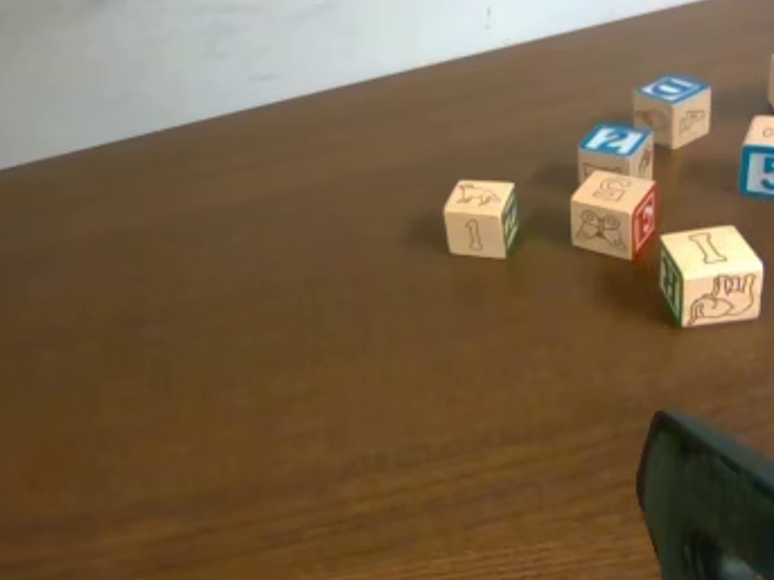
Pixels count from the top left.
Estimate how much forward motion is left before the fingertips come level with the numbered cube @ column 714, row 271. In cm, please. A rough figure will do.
18 centimetres.

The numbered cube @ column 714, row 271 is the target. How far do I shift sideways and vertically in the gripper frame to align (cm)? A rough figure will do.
Right: 18 centimetres / down: 9 centimetres.

